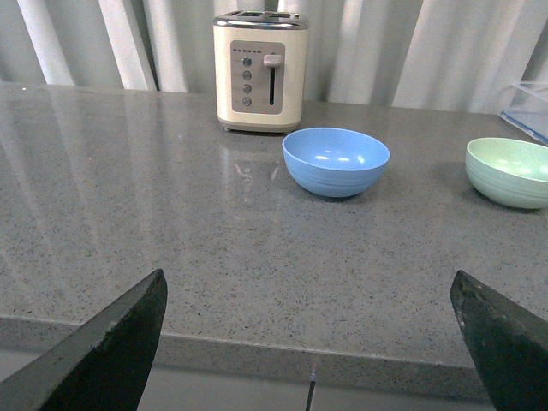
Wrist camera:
How far back from the lens is pixel (400, 377)?
1) 0.251 m
2) 0.138 m
1)
How far back from the lens is pixel (290, 205)?
1) 0.236 m
2) 0.414 m
3) 0.725 m
2)
How far back from the lens is pixel (327, 312)?
1) 0.097 m
2) 0.138 m
3) 0.196 m
4) 0.280 m
4)
How far back from the lens is pixel (63, 259)?
1) 0.322 m
2) 0.786 m
3) 0.503 m
4) 1.229 m
1)
How far back from the lens is pixel (119, 322)?
1) 0.031 m
2) 0.075 m
3) 0.048 m
4) 0.116 m
2)
How far back from the lens is pixel (94, 97)?
1) 0.435 m
2) 0.786 m
3) 0.240 m
2)
